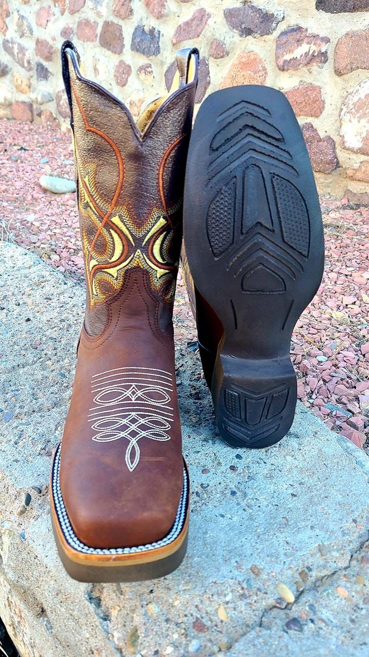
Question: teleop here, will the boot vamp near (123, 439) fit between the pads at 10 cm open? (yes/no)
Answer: Yes

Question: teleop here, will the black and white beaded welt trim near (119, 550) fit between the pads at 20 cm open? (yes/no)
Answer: Yes

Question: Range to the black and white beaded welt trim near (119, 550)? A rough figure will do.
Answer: 52 cm

